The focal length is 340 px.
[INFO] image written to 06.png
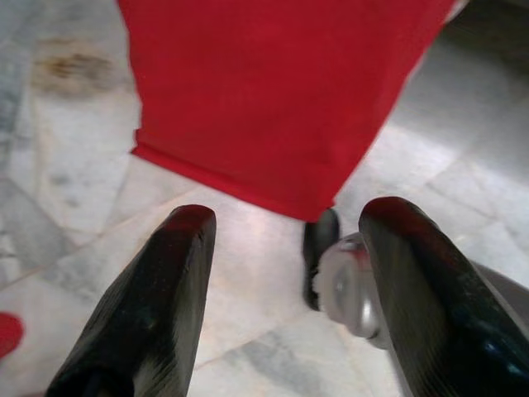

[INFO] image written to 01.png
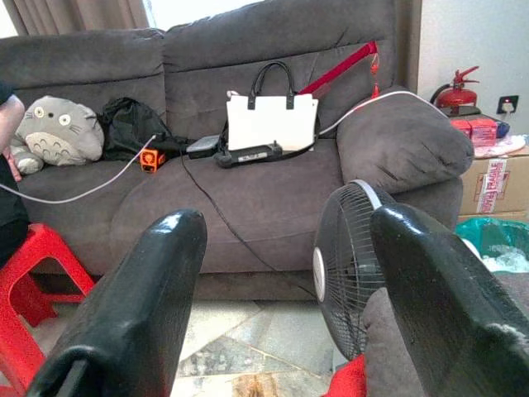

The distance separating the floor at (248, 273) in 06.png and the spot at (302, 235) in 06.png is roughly 12.3 centimetres.
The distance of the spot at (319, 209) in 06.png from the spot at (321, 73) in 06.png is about 26.7 centimetres.
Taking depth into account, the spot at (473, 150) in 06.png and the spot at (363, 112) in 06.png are 37.5 centimetres apart.
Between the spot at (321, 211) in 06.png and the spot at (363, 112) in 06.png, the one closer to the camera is the spot at (363, 112) in 06.png.
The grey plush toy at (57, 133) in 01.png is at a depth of 115.4 centimetres.
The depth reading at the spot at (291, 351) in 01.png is 91.8 centimetres.
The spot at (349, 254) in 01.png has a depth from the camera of 51.5 centimetres.
